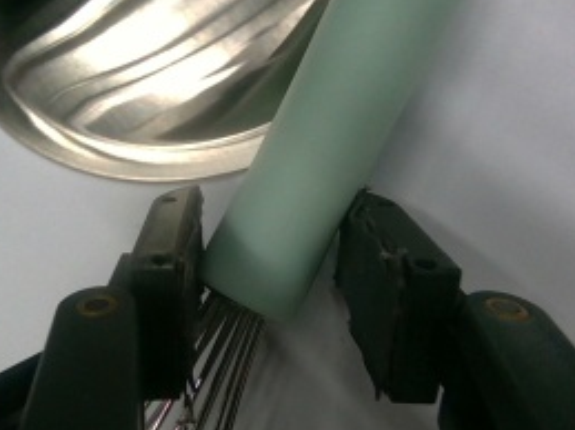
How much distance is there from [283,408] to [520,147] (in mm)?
81

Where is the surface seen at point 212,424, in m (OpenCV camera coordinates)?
(-0.016, 0.045, 0.102)

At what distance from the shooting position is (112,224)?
4.71 inches

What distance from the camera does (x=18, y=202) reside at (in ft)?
0.398

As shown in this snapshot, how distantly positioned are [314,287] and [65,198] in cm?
6.8

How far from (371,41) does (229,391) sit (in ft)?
0.251

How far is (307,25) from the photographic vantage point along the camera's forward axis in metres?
0.116

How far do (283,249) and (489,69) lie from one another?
0.071 metres

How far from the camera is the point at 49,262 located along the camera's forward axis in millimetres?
119

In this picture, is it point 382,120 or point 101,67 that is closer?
point 382,120

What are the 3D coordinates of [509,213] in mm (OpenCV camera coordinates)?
(50, 0, 116)

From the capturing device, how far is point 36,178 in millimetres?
122

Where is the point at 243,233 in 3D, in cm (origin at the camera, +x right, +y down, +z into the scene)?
(-0.8, 0.4, 9.0)

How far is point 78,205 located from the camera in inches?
4.75

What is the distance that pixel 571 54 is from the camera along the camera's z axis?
0.396 feet

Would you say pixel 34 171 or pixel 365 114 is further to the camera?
pixel 34 171

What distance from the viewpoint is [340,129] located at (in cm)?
8.8

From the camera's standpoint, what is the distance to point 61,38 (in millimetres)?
120

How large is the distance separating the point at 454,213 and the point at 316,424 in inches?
2.27

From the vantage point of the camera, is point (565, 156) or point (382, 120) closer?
point (382, 120)
